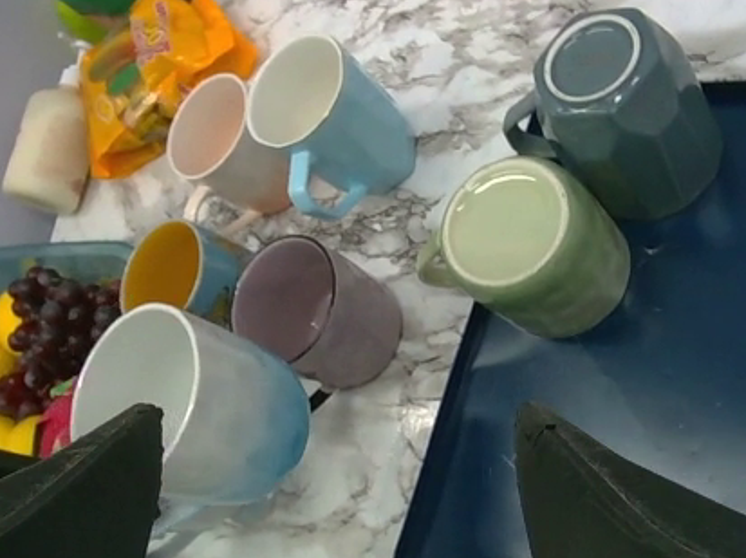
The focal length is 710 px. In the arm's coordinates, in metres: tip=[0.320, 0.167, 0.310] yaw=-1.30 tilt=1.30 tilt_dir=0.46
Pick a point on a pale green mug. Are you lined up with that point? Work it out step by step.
Pale green mug: pixel (524, 241)
Spot straight below the gripper: (665, 524)
Error right in the picture ≈ -0.028 m
Error up in the picture ≈ 0.136 m
Picture right, in the arm's axes = (cos(yaw), sin(yaw)) = (cos(-1.30), sin(-1.30)) = (0.267, -0.964)
Picture up, in the arm's axes = (-sin(yaw), cos(yaw)) = (0.964, 0.267)
Move = error right × picture right + error up × picture up = -0.028 × (0.267, -0.964) + 0.136 × (0.964, 0.267) = (0.124, 0.063) m
New position = tip + move = (0.320, 0.167) + (0.124, 0.063) = (0.444, 0.230) m
Length of the move = √(0.124² + 0.063²) = 0.139 m
Lined up (within 0.02 m)? 0.139 ≥ 0.02, so no
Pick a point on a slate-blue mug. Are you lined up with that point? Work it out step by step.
Slate-blue mug: pixel (371, 132)
Spot straight below the gripper: (665, 524)
Error right in the picture ≈ -0.131 m
Error up in the picture ≈ 0.255 m
Picture right, in the arm's axes = (cos(yaw), sin(yaw)) = (cos(-1.30), sin(-1.30)) = (0.267, -0.964)
Picture up, in the arm's axes = (-sin(yaw), cos(yaw)) = (0.964, 0.267)
Move = error right × picture right + error up × picture up = -0.131 × (0.267, -0.964) + 0.255 × (0.964, 0.267) = (0.211, 0.194) m
New position = tip + move = (0.320, 0.167) + (0.211, 0.194) = (0.531, 0.361) m
Length of the move = √(0.211² + 0.194²) = 0.287 m
Lined up (within 0.02 m)? 0.287 ≥ 0.02, so no
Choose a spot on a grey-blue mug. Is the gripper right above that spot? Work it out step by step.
Grey-blue mug: pixel (620, 105)
Spot straight below the gripper: (665, 524)
Error right in the picture ≈ 0.034 m (measured in the arm's xy plane; from this camera angle, the point appears left of the landing spot)
Error up in the picture ≈ 0.182 m
Picture right, in the arm's axes = (cos(yaw), sin(yaw)) = (cos(-1.30), sin(-1.30)) = (0.267, -0.964)
Picture up, in the arm's axes = (-sin(yaw), cos(yaw)) = (0.964, 0.267)
Move = error right × picture right + error up × picture up = 0.034 × (0.267, -0.964) + 0.182 × (0.964, 0.267) = (0.185, 0.016) m
New position = tip + move = (0.320, 0.167) + (0.185, 0.016) = (0.505, 0.183) m
Length of the move = √(0.185² + 0.016²) = 0.186 m
Lined up (within 0.02 m)? 0.186 ≥ 0.02, so no
